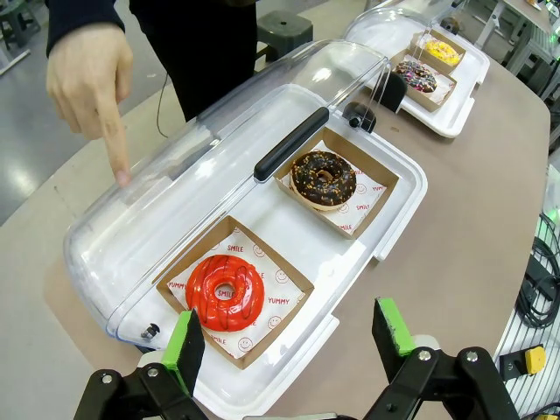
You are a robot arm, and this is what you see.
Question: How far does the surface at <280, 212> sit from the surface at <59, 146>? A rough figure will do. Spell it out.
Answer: one hundred seventy-four centimetres

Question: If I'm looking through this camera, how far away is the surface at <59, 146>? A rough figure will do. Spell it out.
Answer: one hundred fifty-three centimetres

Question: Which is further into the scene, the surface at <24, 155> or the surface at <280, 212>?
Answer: the surface at <24, 155>

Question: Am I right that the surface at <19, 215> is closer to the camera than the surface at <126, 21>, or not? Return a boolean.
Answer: true

